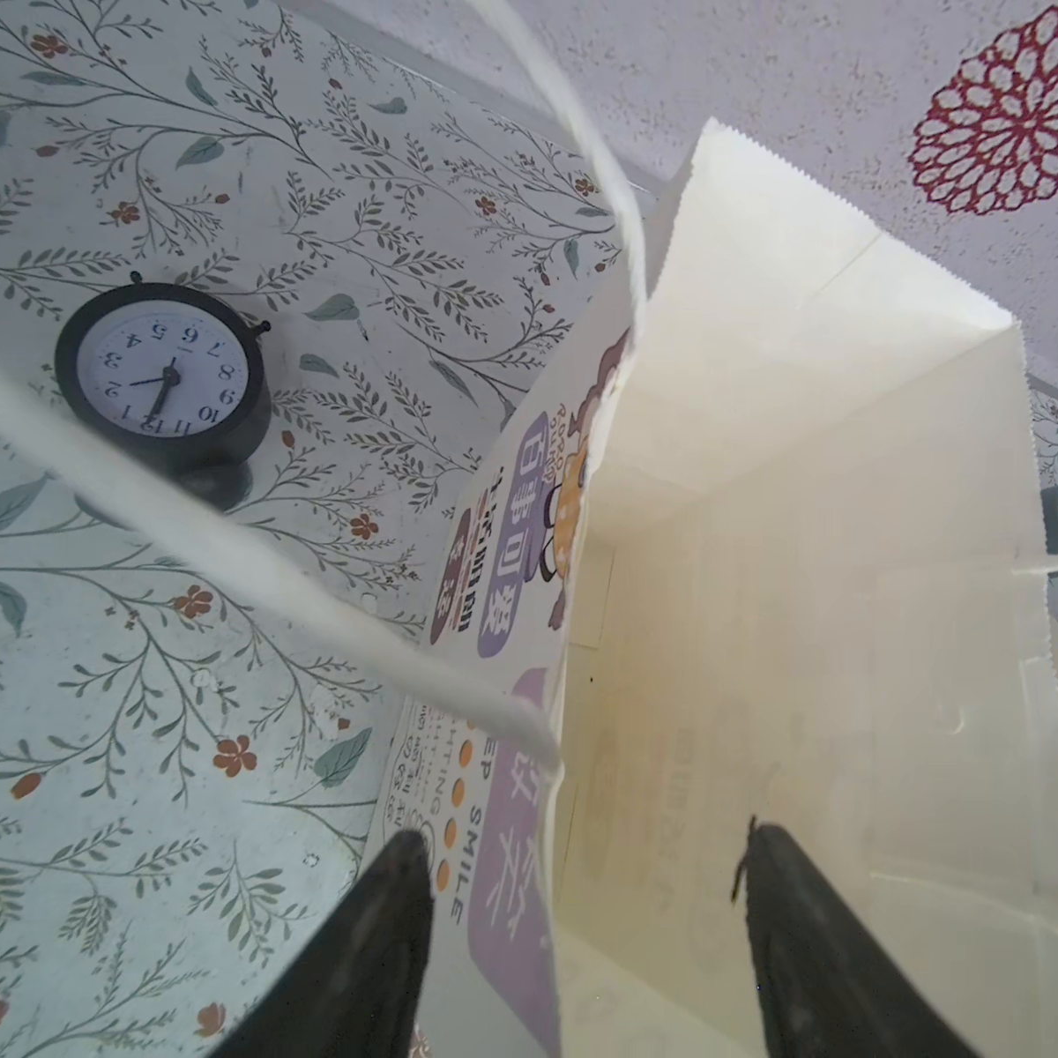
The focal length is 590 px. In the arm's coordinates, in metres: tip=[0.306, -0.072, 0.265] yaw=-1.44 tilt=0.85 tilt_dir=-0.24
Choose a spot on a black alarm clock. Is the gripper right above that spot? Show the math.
Black alarm clock: at (155, 358)
Where the gripper would land: (405, 771)
Error right in the picture: about -0.141 m
Error up in the picture: about 0.187 m
Picture right, in the arm's axes = (cos(yaw), sin(yaw)) = (cos(-1.44), sin(-1.44)) = (0.130, -0.991)
Picture up, in the arm's axes = (-sin(yaw), cos(yaw)) = (0.991, 0.130)
Move = error right * picture right + error up * picture up = -0.141 * (0.130, -0.991) + 0.187 * (0.991, 0.130) = (0.167, 0.164) m
Goal = tip + move = (0.306, -0.072) + (0.167, 0.164) = (0.473, 0.092) m
Distance to move = sqrt(0.167^2 + 0.164^2) = 0.234 m
Lined up (within 0.02 m)? 0.234 >= 0.02, so no
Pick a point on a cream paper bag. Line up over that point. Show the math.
Cream paper bag: at (854, 711)
Where the gripper would land: (405, 771)
Error right in the picture: about 0.101 m
Error up in the picture: about 0.024 m
Picture right, in the arm's axes = (cos(yaw), sin(yaw)) = (cos(-1.44), sin(-1.44)) = (0.130, -0.991)
Picture up, in the arm's axes = (-sin(yaw), cos(yaw)) = (0.991, 0.130)
Move = error right * picture right + error up * picture up = 0.101 * (0.130, -0.991) + 0.024 * (0.991, 0.130) = (0.037, -0.097) m
Goal = tip + move = (0.306, -0.072) + (0.037, -0.097) = (0.343, -0.169) m
Distance to move = sqrt(0.037^2 + (-0.097)^2) = 0.104 m
Lined up before the move (within 0.02 m)? 0.104 >= 0.02, so no
